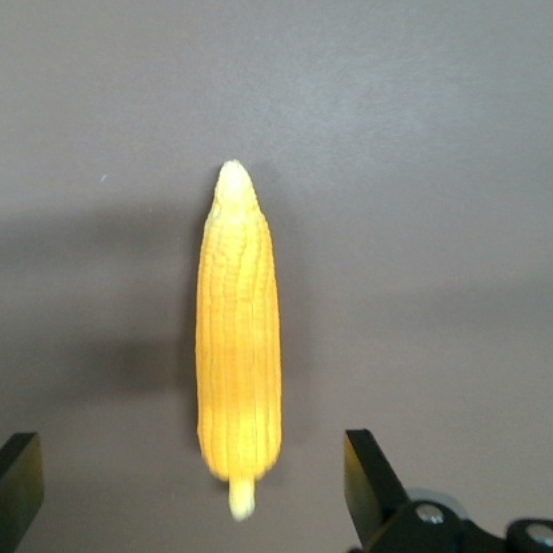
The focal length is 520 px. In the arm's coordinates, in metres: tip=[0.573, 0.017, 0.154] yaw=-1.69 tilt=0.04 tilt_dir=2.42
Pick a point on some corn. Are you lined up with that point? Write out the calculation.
Corn: at (239, 360)
Going straight down, the gripper lands at: (210, 332)
Offset right in the picture ≈ 0.015 m
Offset up in the picture ≈ -0.015 m
Picture right, in the arm's axes = (cos(yaw), sin(yaw)) = (cos(-1.69), sin(-1.69)) = (-0.119, -0.993)
Picture up, in the arm's axes = (-sin(yaw), cos(yaw)) = (0.993, -0.119)
Move = offset right · picture right + offset up · picture up = 0.015 · (-0.119, -0.993) + (-0.015) · (0.993, -0.119) = (-0.017, -0.013) m
Target = tip + move = (0.573, 0.017) + (-0.017, -0.013) = (0.556, 0.004) m
Length of the move = √((-0.017)² + (-0.013)²) = 0.021 m
Lined up (within 0.02 m)? 0.021 ≥ 0.02, so no
